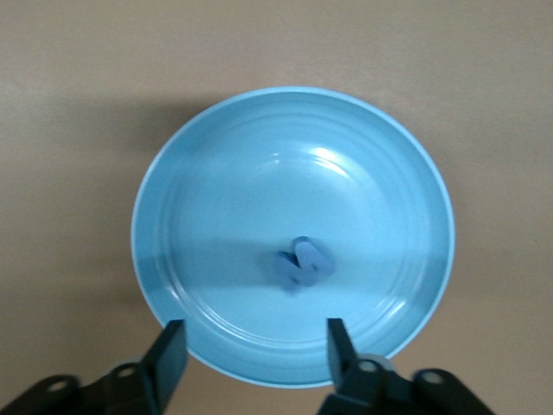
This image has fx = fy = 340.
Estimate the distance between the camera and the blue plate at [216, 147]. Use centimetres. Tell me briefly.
20.3 cm or so.

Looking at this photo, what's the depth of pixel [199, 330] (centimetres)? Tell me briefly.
23.0 cm, roughly.

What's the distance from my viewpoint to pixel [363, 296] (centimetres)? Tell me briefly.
Approximately 22.8 cm.

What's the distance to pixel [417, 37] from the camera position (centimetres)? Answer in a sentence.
That's 19.3 cm.

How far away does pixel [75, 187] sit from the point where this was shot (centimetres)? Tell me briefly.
Somewhere near 22.1 cm.

